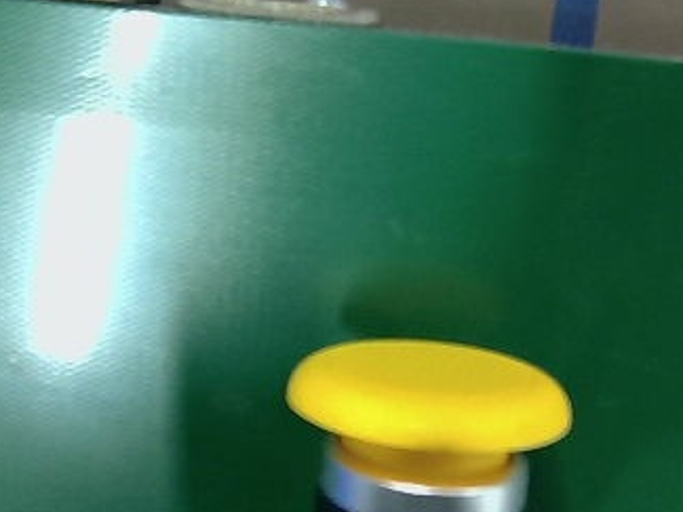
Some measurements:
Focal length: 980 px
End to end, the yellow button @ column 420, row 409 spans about 0.043 m.
